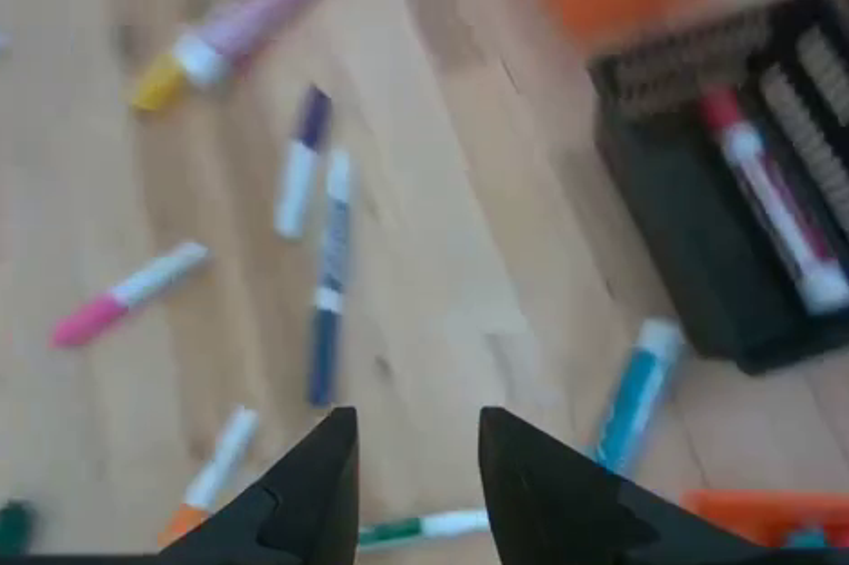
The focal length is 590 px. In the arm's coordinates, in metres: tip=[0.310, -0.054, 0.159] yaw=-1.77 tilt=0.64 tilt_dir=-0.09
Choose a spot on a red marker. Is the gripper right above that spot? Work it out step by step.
Red marker: pixel (768, 178)
Spot straight below the gripper: (415, 465)
Gap right in the image ≈ 0.171 m
Gap up in the image ≈ 0.130 m
Image right, in the arm's axes = (cos(yaw), sin(yaw)) = (cos(-1.77), sin(-1.77)) = (-0.198, -0.980)
Image up, in the arm's axes = (-sin(yaw), cos(yaw)) = (0.980, -0.198)
Move = gap right × image right + gap up × image up = 0.171 × (-0.198, -0.980) + 0.130 × (0.980, -0.198) = (0.094, -0.193) m
Goal = tip + move = (0.310, -0.054) + (0.094, -0.193) = (0.404, -0.247) m
Length of the move = √(0.094² + (-0.193)²) = 0.215 m
Lined up (within 0.02 m)? 0.215 ≥ 0.02, so no
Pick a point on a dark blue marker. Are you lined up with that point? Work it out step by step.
Dark blue marker: pixel (323, 341)
Spot straight below the gripper: (415, 465)
Gap right in the image ≈ -0.043 m
Gap up in the image ≈ 0.059 m
Image right, in the arm's axes = (cos(yaw), sin(yaw)) = (cos(-1.77), sin(-1.77)) = (-0.198, -0.980)
Image up, in the arm's axes = (-sin(yaw), cos(yaw)) = (0.980, -0.198)
Move = gap right × image right + gap up × image up = -0.043 × (-0.198, -0.980) + 0.059 × (0.980, -0.198) = (0.066, 0.030) m
Goal = tip + move = (0.310, -0.054) + (0.066, 0.030) = (0.376, -0.024) m
Length of the move = √(0.066² + 0.030²) = 0.072 m
Lined up (within 0.02 m)? 0.072 ≥ 0.02, so no
